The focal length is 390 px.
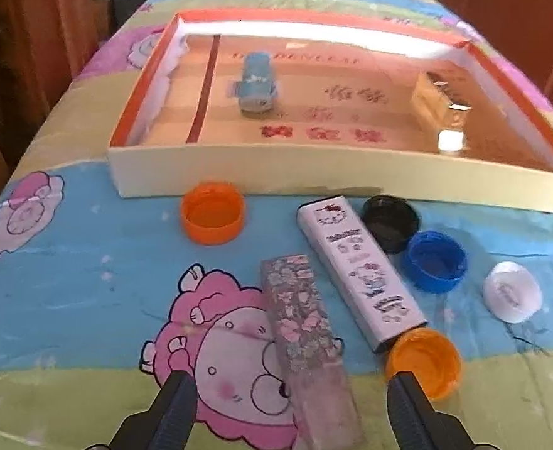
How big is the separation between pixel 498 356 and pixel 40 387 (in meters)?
0.199

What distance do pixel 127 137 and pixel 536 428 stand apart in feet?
0.812

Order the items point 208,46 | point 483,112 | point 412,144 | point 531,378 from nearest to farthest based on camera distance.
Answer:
point 531,378 < point 412,144 < point 483,112 < point 208,46

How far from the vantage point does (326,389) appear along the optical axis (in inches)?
4.79

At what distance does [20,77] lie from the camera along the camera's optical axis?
0.819ft

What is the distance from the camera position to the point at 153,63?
249 mm

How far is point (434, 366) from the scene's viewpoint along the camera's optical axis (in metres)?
0.139

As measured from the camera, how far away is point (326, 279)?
170 mm

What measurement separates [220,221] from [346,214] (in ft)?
0.196

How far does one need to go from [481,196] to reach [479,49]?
22.1 cm

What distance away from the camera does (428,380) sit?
136 millimetres

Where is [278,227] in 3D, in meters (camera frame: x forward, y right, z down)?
(0.190, 0.001, 0.001)

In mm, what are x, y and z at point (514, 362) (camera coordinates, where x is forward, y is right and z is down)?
(145, 109, 60)

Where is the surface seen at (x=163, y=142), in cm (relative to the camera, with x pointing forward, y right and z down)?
(21.3, -6.4, -4.8)

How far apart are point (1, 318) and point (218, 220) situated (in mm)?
117

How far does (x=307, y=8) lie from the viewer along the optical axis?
44.4 centimetres

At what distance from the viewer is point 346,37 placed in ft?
1.145

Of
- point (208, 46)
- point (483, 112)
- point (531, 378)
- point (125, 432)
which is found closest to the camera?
point (125, 432)

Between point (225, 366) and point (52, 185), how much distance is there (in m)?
0.151

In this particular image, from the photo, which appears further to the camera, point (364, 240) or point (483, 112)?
point (483, 112)

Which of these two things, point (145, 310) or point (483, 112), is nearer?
point (145, 310)

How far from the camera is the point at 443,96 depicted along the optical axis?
258 millimetres

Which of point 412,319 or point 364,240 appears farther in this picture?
point 364,240
